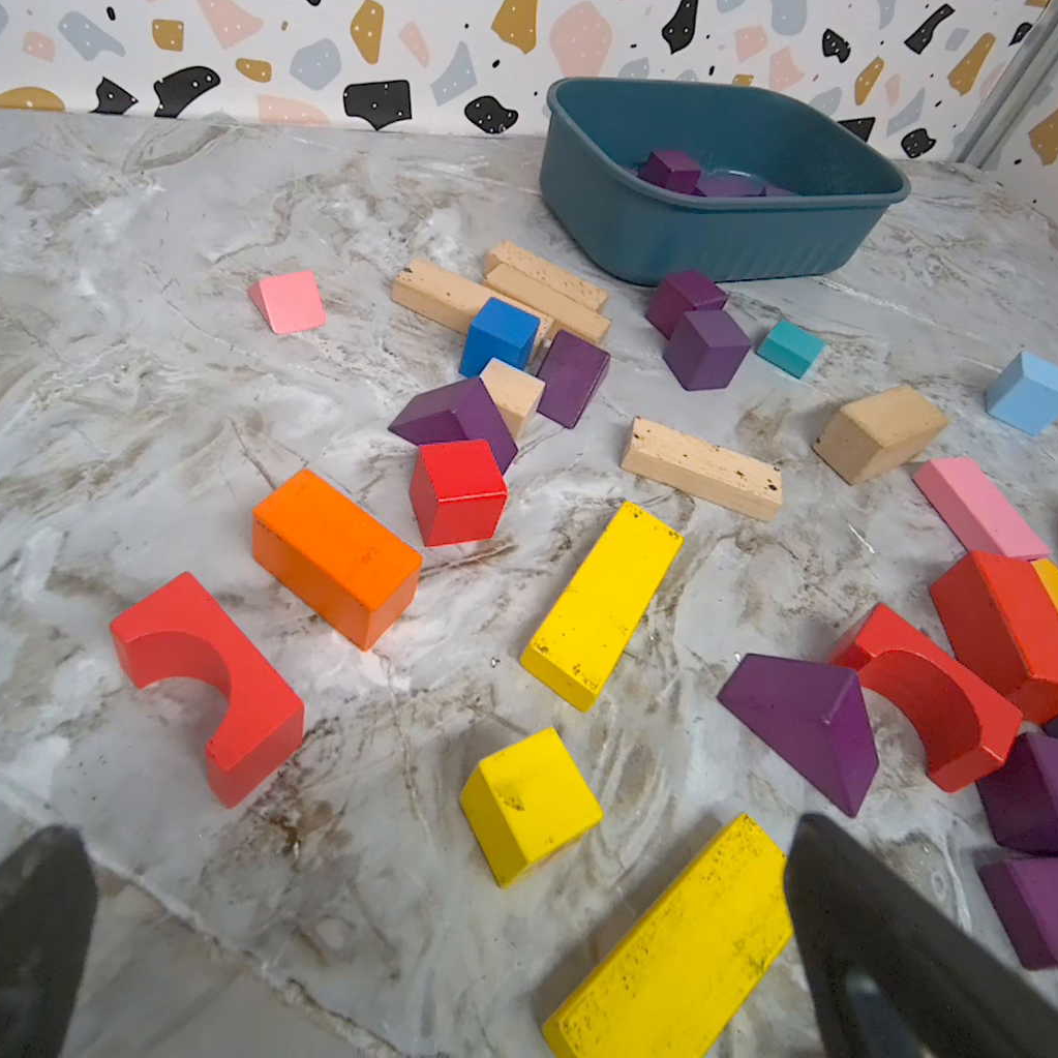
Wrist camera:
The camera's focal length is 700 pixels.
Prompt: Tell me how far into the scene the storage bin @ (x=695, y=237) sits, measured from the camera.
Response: Approximately 42.5 centimeters.

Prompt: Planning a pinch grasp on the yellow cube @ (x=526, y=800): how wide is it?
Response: Maybe 3.6 centimeters.

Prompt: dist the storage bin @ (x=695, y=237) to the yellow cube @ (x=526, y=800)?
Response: Around 34.1 centimeters, point to point.

